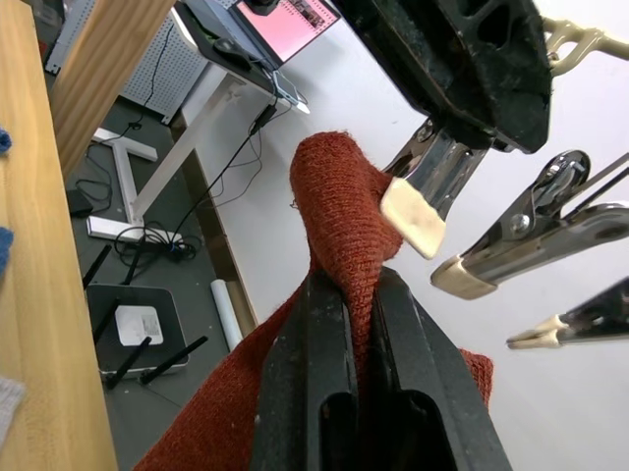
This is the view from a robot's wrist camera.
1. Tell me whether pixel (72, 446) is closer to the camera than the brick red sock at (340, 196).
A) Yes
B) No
B)
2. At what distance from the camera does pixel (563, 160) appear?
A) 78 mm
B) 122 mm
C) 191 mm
B)
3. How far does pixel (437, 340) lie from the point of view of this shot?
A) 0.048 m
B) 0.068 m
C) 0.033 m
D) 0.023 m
B)
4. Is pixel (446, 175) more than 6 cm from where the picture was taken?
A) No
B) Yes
B)
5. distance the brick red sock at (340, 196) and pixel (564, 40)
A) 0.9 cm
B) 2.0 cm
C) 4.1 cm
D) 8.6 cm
D)
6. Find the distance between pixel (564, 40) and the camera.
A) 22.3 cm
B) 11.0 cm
B)
